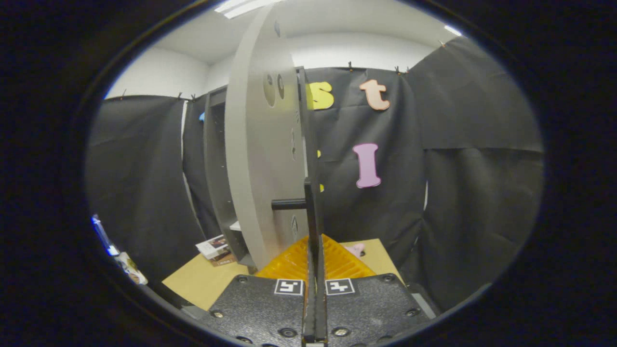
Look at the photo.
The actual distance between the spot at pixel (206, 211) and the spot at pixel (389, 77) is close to 1732 mm.
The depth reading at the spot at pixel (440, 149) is 648 mm.
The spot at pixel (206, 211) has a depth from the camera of 947 mm.
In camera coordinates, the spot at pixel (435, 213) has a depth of 705 mm.
